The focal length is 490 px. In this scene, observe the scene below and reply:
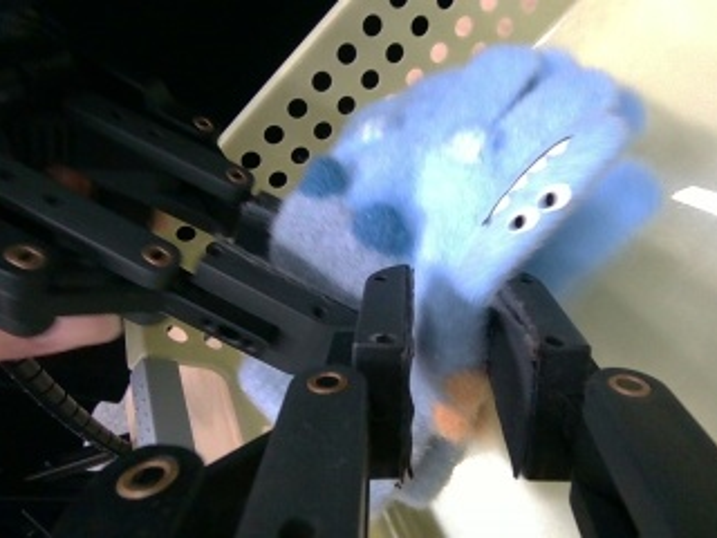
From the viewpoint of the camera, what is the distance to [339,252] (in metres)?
0.120

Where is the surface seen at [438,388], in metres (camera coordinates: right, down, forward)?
(0.016, 0.024, 0.097)

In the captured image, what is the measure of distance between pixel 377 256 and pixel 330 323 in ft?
0.071

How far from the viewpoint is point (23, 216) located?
104mm

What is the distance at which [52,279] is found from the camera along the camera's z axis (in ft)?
0.325

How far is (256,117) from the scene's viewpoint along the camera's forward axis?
0.685 ft

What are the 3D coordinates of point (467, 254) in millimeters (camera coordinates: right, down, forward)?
(22, -3, 99)

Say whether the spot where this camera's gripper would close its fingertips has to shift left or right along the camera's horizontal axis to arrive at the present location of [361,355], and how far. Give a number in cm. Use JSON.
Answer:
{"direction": "left", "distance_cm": 1.8}

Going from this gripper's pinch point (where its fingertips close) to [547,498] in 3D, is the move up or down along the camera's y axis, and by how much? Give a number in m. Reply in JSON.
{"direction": "down", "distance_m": 0.069}

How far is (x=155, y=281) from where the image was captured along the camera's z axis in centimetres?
10.5

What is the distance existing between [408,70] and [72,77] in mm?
135

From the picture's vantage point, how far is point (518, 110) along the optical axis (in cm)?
10.0

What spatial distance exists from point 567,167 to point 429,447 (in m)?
0.072

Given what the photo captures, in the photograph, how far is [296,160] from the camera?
0.754ft

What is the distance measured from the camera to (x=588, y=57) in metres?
0.209

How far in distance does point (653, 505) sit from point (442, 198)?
3.30 inches

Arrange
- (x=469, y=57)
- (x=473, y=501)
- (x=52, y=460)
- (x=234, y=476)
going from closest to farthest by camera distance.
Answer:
(x=234, y=476) < (x=473, y=501) < (x=469, y=57) < (x=52, y=460)

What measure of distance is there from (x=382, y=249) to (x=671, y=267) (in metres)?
0.106

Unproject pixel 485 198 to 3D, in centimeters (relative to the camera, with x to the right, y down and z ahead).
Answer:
(2.7, -1.5, 10.1)

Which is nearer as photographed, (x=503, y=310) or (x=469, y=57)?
(x=503, y=310)

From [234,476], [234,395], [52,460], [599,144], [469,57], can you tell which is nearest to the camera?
[234,476]

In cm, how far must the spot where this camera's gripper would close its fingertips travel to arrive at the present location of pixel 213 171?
6.9

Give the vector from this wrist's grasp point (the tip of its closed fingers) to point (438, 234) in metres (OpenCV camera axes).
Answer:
(0.000, -0.015, 0.004)

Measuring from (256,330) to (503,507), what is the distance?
4.40 inches

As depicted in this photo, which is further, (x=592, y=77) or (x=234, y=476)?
(x=592, y=77)

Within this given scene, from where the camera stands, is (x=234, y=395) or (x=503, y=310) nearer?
(x=503, y=310)

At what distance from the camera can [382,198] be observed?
0.399ft
